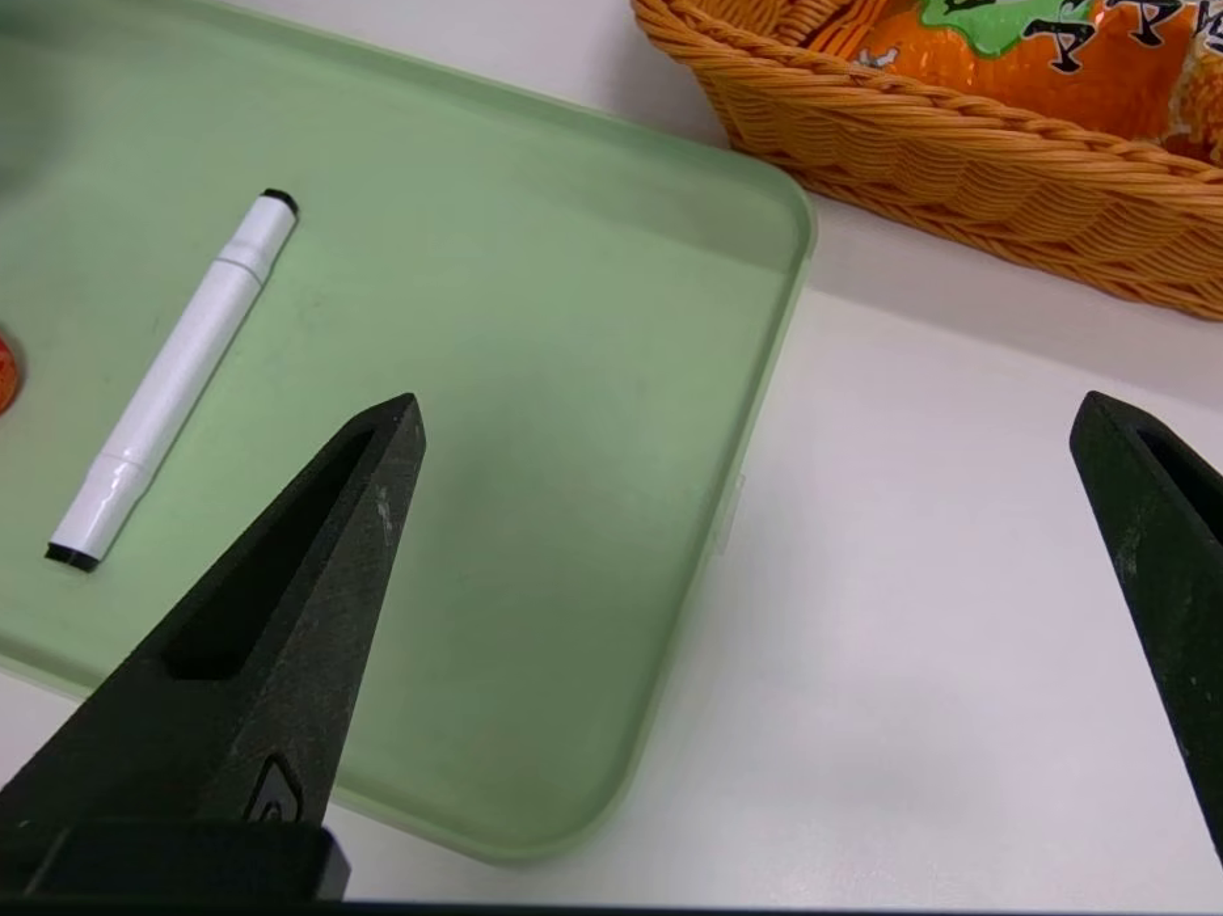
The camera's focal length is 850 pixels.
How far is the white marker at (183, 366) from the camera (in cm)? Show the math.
Physical size ≈ 15.0 cm
Opposite edges: (68, 563), (285, 194)
Apparent size = √((285 - 68)² + (563 - 194)²) = 428 px
Distance from the camera = focal length × physical size / apparent size = 850 × 15.0 / 428 = 29.8 cm
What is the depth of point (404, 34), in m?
0.38
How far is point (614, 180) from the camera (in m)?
0.35
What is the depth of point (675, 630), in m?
0.27
